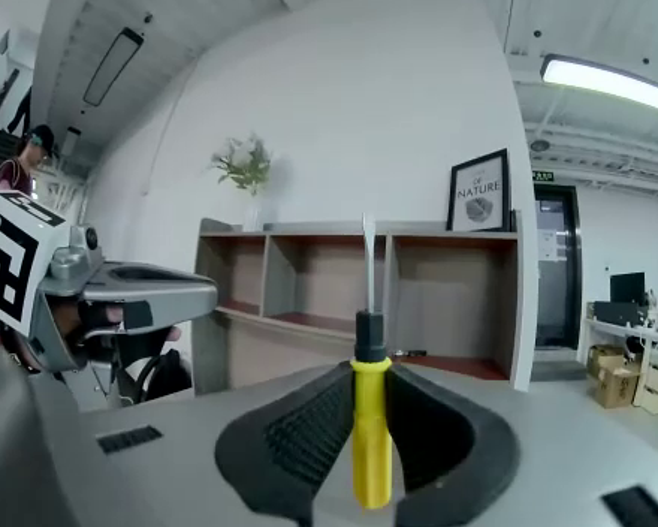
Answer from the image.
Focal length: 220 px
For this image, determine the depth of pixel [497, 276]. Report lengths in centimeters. about 49.4 cm
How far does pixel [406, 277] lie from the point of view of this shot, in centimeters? about 60.9 cm
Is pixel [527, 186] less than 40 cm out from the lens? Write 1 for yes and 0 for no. 0
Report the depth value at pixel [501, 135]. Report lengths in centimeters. about 52.2 cm
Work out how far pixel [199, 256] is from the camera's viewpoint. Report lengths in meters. about 0.813 m
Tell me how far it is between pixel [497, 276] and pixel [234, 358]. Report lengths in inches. about 39.6 in
